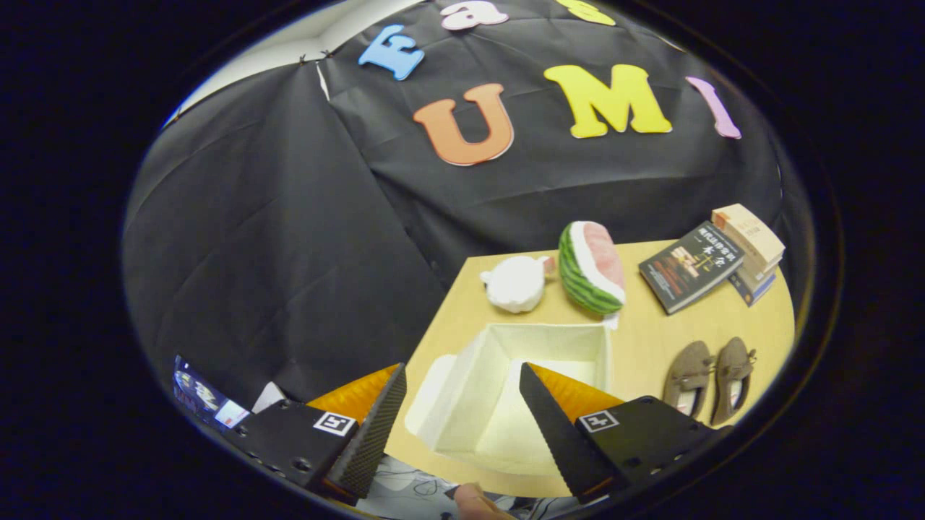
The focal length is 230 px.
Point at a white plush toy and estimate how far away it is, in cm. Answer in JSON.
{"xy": [515, 283], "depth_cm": 53.0}
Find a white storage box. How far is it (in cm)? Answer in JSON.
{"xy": [506, 361], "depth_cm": 41.3}
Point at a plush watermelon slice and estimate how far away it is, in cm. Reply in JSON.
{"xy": [591, 266], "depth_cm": 44.1}
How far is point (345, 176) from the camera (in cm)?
72.7
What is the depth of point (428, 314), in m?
1.094
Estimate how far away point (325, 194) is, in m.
0.680
